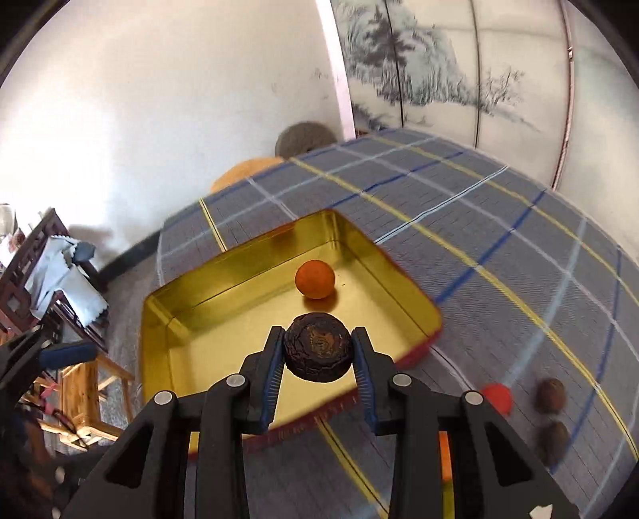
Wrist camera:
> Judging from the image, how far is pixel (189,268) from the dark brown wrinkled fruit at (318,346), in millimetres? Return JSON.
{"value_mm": 282}
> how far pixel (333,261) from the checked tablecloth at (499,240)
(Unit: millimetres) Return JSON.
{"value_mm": 218}
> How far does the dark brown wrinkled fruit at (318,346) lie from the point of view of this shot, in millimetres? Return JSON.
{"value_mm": 107}
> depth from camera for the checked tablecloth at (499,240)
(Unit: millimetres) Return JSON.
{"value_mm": 250}
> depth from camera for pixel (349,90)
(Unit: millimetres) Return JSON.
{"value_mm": 1376}
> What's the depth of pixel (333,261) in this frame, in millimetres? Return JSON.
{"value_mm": 274}
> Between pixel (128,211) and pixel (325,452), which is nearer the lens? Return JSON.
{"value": "pixel (325,452)"}
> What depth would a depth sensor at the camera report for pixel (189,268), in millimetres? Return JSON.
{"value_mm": 317}
